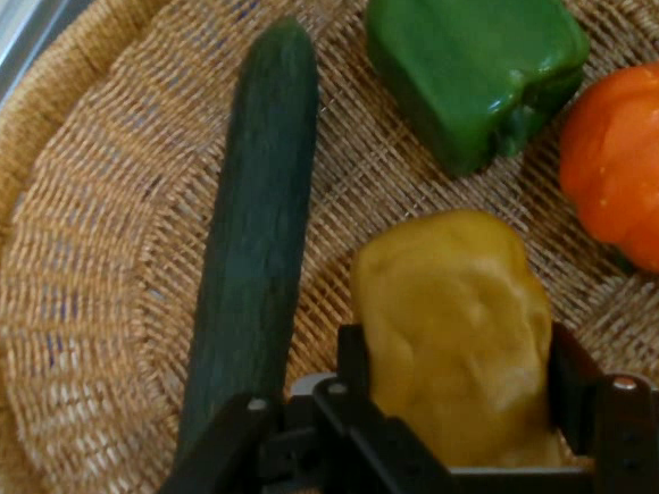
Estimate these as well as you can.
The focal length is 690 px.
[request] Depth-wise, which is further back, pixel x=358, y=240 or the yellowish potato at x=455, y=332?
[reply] pixel x=358, y=240
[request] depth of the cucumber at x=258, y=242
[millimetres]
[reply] 283
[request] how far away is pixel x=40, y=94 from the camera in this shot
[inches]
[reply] 11.5
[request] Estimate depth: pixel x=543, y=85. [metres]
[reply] 0.258
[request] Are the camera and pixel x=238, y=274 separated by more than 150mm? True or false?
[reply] True
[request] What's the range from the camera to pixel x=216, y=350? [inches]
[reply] 10.7
